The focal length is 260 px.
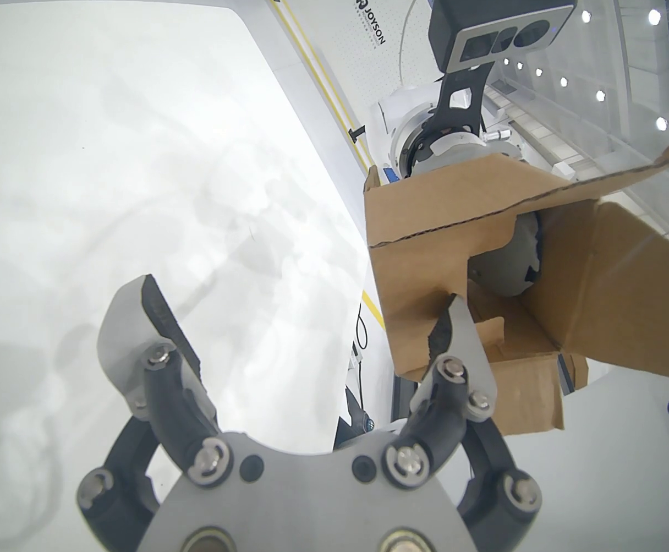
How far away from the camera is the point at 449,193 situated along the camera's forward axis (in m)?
0.118

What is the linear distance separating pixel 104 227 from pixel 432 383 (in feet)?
0.842

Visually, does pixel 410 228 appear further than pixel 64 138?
No

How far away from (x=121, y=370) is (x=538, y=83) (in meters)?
7.232

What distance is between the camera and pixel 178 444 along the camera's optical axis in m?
0.058

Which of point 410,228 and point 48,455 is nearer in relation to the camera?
point 410,228

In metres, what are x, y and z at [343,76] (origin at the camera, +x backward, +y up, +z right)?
(-2.510, 1.905, 0.085)

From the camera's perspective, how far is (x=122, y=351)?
0.072m

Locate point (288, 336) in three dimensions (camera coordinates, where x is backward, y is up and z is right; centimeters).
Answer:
(-36.3, -8.4, -6.5)

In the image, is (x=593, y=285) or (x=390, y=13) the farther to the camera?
(x=390, y=13)

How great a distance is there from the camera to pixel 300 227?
46.3 cm

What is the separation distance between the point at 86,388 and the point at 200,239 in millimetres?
168

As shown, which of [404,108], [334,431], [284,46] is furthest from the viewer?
[284,46]

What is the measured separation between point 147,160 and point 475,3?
0.281m

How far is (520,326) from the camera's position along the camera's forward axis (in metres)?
0.141

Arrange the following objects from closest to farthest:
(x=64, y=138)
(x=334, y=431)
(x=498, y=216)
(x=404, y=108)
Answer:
1. (x=498, y=216)
2. (x=64, y=138)
3. (x=404, y=108)
4. (x=334, y=431)

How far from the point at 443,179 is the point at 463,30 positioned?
0.242 ft

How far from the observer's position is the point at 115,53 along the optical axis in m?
0.235

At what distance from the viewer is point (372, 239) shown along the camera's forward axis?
105 millimetres

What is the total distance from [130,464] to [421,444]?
3.12 inches

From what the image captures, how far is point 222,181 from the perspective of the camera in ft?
1.068

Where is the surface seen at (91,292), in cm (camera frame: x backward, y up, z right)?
(-17.5, -1.2, -18.1)

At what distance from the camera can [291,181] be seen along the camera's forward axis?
0.473 m
